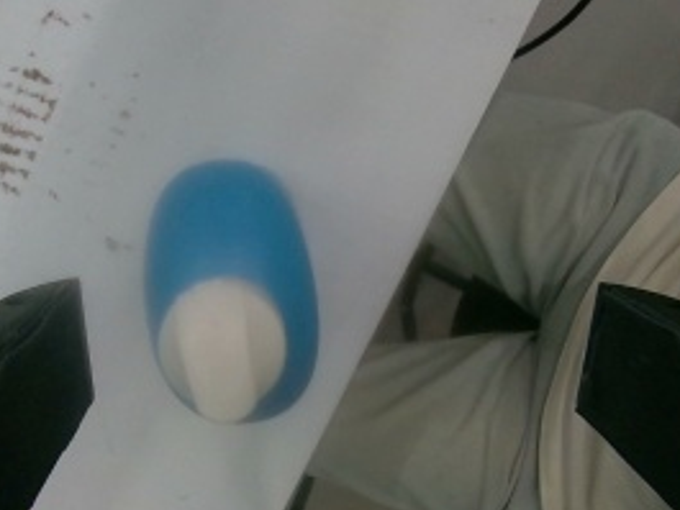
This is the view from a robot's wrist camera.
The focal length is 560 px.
If the frame stays fixed, which way must the picture move to put the bottle located at [229, 293] in the centre, left or right?
Right
Is the bottle located at [229, 293]'s pixel x-coordinate greater than half the image width?
No
